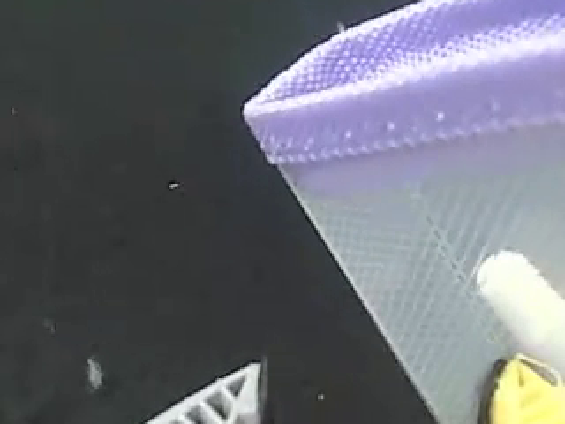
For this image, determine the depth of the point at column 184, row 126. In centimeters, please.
Roughly 33.6cm.
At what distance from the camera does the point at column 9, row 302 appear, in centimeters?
28.0cm or so.
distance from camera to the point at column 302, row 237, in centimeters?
30.5cm.
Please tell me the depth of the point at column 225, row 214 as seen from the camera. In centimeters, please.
The camera is 31.0cm from the point at column 225, row 214.
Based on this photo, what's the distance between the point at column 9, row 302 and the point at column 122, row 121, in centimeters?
Straight line: 9.2cm.
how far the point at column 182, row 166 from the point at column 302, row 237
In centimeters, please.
It's about 5.8cm.
